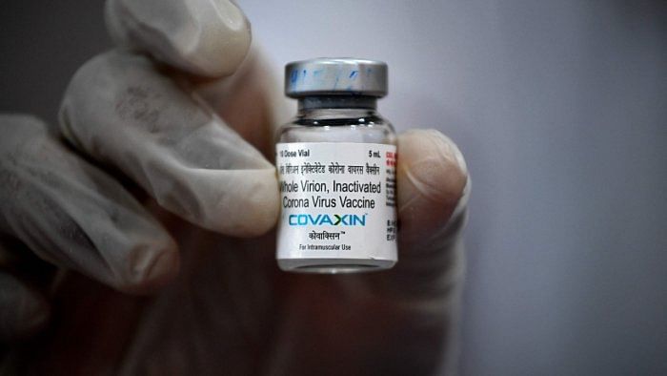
Along the camera's viewing axis, the vial label at column 336, row 200 is 214 millimeters out.
The Euclidean distance from the point at column 405, row 316 to the vial base at column 334, row 265 measures 39 millimeters.
From the lens, the metal crimp cap at column 335, row 77 is about 218 millimeters away.
